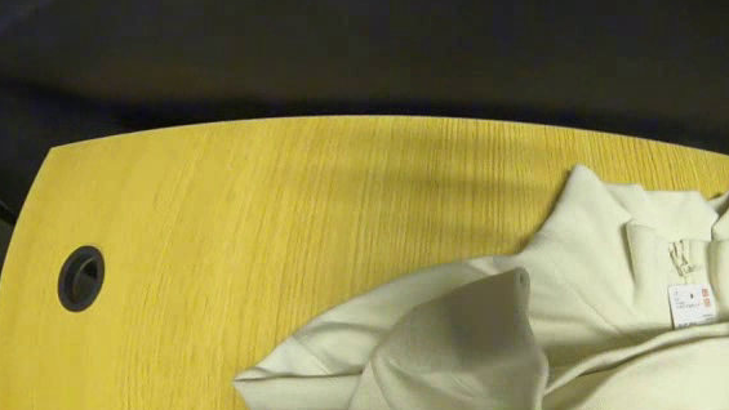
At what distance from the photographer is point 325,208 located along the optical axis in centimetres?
26.5

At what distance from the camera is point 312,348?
0.681 ft

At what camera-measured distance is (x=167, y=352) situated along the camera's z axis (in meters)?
0.236

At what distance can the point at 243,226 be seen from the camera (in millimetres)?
272

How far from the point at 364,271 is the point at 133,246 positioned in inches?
7.46

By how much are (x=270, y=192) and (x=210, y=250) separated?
0.195 feet

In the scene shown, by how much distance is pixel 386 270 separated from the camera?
0.236 m

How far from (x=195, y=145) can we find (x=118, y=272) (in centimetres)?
12.8

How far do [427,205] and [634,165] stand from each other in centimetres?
14.9

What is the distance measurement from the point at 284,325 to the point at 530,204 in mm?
170

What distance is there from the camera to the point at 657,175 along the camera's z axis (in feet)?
0.769

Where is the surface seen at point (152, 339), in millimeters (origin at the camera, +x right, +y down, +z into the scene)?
(-150, 92, 243)

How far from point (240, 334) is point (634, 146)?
302mm

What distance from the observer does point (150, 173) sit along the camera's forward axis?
32.1cm

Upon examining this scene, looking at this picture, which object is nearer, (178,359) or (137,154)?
(178,359)

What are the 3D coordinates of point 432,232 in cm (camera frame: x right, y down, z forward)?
(4.1, 1.9, 24.3)

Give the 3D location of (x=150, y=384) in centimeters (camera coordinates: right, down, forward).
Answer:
(-15.3, 12.2, 22.7)

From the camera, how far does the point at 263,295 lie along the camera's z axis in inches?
9.56

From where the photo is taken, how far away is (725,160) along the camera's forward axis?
0.754 feet
